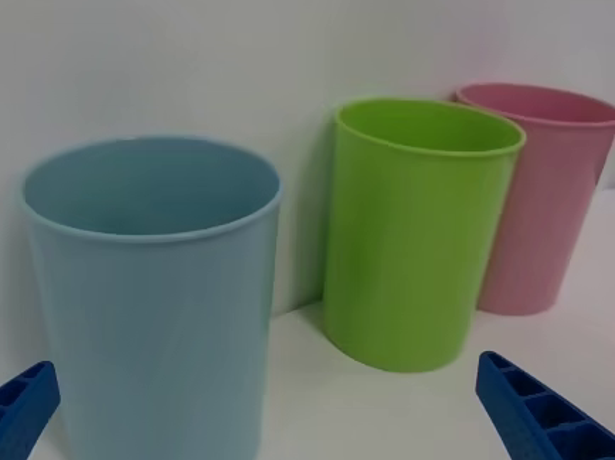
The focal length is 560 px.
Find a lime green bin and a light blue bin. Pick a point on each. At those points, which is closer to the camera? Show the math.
Lime green bin: at (415, 211), depth ~ 45.1 cm
Light blue bin: at (158, 290), depth ~ 30.2 cm
Compare the depths: 30.2 < 45.1
Answer: light blue bin
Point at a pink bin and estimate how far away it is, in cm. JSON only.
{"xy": [566, 149], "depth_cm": 52.6}
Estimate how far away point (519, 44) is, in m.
0.650
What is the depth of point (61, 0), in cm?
35.9
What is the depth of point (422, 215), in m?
0.452
